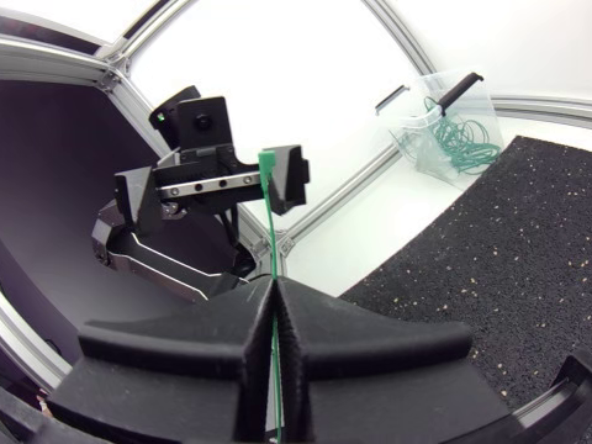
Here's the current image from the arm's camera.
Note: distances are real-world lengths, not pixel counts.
| point-to-point distance point column 315, row 315–point column 204, row 125 | 20.7 cm. |
| farther target (point column 415, row 65, point column 204, row 125) | Point column 415, row 65. |
| farther from camera (point column 123, row 82 vs point column 73, row 164) | Point column 73, row 164. |
| point column 167, row 426 distance from lens | 2.6 cm. |
| camera depth of point column 334, row 99 | 73.9 cm. |
| point column 315, row 315 camera range | 6.2 cm. |
